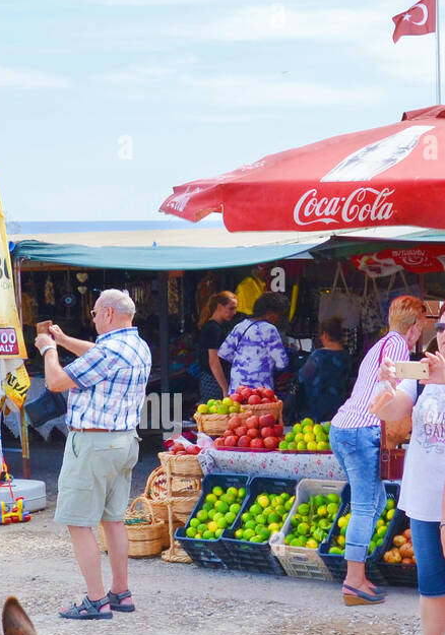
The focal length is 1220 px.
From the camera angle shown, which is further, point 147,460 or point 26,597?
point 147,460

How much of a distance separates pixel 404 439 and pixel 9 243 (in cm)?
654

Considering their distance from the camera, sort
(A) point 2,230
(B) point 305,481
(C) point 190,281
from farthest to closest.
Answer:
(C) point 190,281 > (A) point 2,230 > (B) point 305,481

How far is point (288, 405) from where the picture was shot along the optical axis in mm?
14958

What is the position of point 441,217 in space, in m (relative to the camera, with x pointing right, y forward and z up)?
(1.33, 7.73, 0.60)

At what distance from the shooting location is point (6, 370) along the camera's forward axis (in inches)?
452

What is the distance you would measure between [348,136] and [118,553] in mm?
3667

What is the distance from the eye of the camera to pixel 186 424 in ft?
55.6

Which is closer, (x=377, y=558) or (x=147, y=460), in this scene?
(x=377, y=558)

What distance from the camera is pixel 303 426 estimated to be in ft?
30.4

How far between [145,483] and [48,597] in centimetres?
469

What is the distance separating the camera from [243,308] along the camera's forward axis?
17.1 meters

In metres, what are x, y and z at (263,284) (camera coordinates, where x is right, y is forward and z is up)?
(0.58, 17.58, 0.45)

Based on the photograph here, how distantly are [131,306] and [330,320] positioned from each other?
7.93ft

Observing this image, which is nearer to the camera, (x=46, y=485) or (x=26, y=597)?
(x=26, y=597)

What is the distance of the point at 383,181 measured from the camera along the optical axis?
7.93 meters

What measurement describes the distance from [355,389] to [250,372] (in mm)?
3869

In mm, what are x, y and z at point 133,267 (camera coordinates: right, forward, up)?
(-1031, 14235, 571)

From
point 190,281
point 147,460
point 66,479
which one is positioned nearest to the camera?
point 66,479

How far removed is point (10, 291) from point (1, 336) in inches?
20.3

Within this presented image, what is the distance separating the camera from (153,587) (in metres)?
8.52

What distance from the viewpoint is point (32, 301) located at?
18.6 m

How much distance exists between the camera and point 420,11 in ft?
39.8
